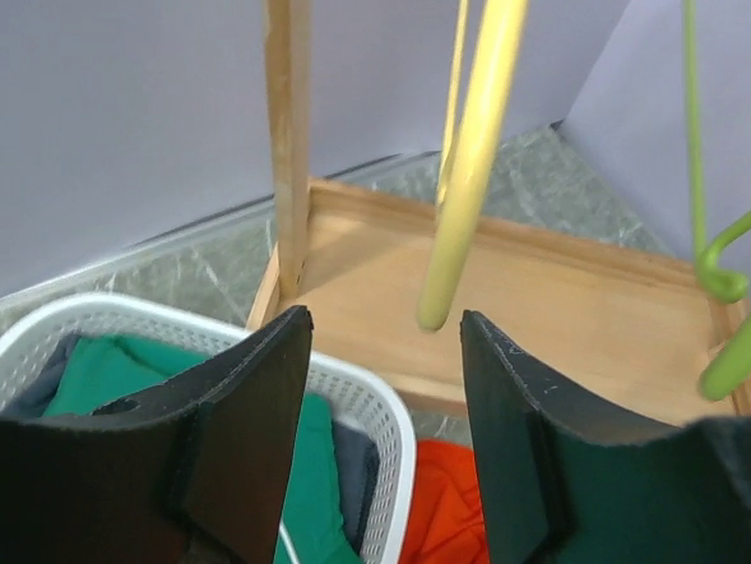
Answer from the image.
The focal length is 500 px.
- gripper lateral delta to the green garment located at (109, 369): Left: 24.8 cm
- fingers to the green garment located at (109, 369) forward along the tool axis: 11.2 cm
